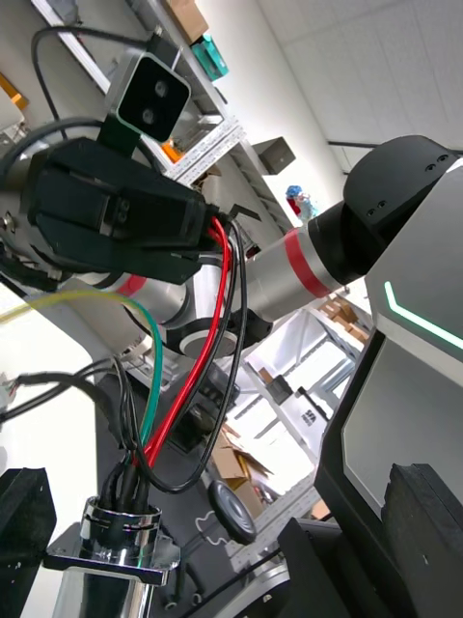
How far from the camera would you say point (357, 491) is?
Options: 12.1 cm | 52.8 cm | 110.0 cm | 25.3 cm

25.3 cm

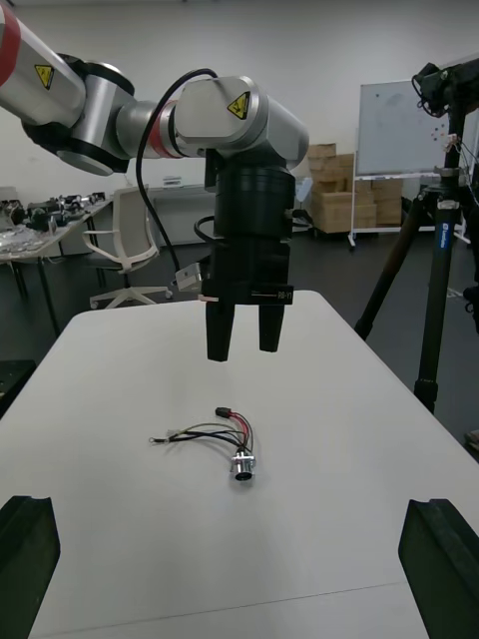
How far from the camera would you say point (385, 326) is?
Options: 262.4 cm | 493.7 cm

262.4 cm

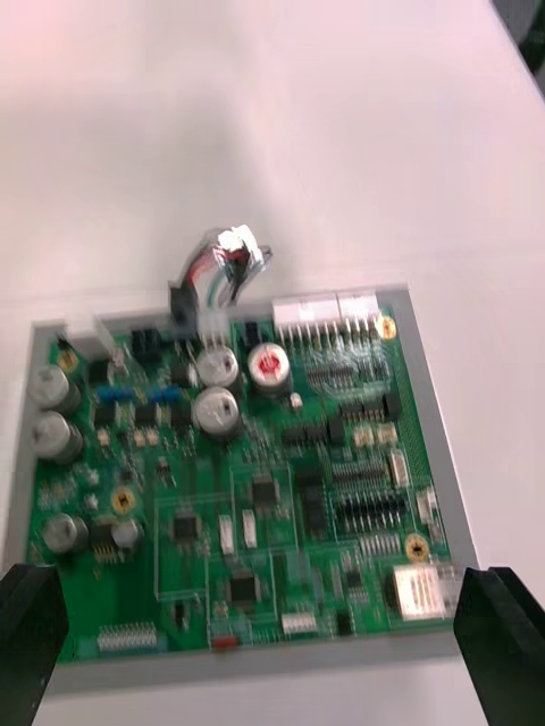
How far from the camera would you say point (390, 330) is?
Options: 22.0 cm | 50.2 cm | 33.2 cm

22.0 cm

